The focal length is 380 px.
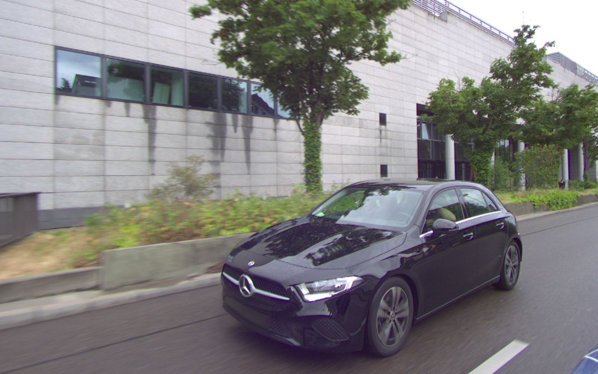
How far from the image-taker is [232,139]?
16229 mm

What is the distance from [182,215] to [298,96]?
7.44 metres

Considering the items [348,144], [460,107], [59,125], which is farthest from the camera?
[348,144]

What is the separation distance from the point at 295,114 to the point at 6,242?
28.1 ft

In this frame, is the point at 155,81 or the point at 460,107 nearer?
the point at 155,81

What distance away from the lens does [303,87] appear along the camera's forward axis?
478 inches

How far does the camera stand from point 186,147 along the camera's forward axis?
14868mm

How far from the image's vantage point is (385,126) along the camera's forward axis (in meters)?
23.2

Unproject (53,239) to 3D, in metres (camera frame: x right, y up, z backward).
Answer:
(-4.99, -1.03, -7.70)

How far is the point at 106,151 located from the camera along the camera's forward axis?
12.9 metres

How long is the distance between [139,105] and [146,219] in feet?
31.7

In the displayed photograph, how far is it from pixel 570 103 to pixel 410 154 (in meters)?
11.8

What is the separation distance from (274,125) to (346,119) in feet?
16.6

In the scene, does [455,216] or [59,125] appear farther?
[59,125]

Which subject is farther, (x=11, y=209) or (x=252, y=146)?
(x=252, y=146)

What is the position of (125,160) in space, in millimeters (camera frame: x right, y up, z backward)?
(-6150, 900, -13374)

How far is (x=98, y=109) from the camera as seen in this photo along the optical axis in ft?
41.9

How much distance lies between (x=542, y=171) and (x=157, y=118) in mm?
20866

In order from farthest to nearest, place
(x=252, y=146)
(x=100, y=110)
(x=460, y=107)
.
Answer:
(x=460, y=107) > (x=252, y=146) > (x=100, y=110)

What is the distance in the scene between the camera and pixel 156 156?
14107 millimetres

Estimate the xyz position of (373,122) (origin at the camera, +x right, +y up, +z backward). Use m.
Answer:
(4.39, 3.68, -22.49)

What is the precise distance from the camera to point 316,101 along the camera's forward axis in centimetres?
1222

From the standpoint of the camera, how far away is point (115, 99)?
13.1 m
